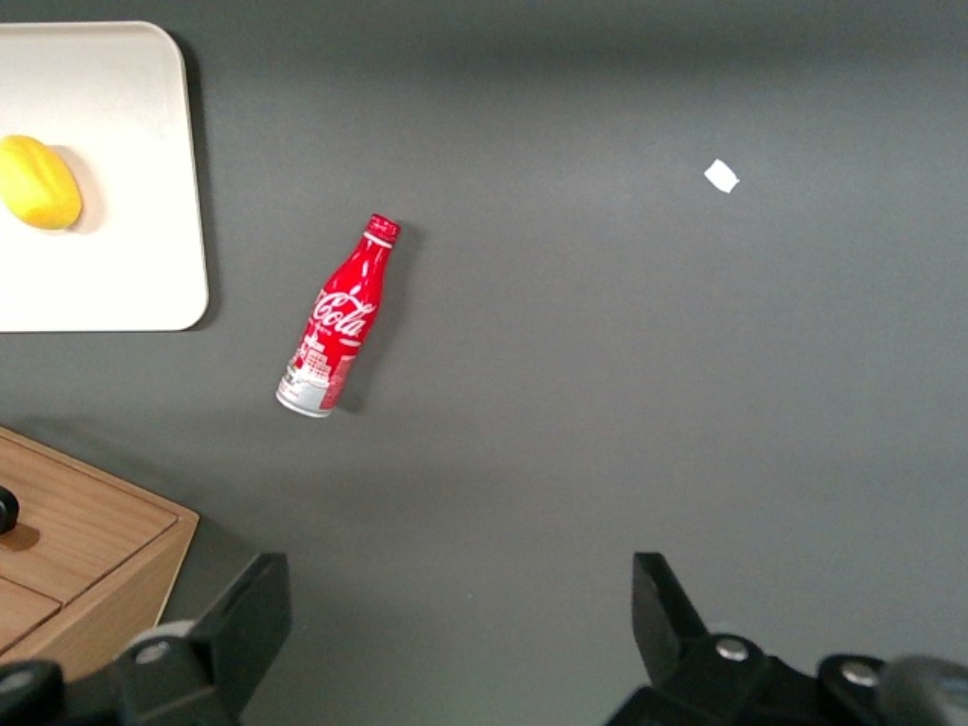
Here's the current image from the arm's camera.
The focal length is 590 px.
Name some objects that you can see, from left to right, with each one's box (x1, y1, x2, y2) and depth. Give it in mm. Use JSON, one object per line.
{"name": "white tray", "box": [0, 23, 209, 331], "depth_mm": 518}
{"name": "yellow lemon", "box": [0, 135, 82, 230], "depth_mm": 483}
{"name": "wooden drawer box", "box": [0, 428, 198, 679], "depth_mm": 474}
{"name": "red Coca-Cola bottle", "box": [277, 215, 399, 417], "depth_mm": 499}
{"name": "small white paper piece", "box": [705, 159, 740, 194], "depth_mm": 519}

